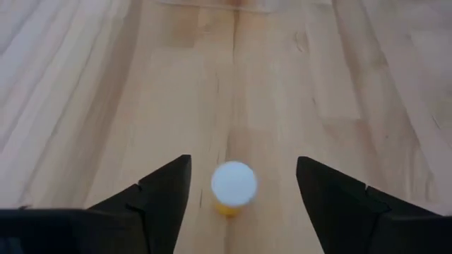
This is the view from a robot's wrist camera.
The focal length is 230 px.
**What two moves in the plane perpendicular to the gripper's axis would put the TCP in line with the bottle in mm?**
left by 6 millimeters, down by 20 millimeters

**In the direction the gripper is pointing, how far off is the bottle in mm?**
about 15 millimeters

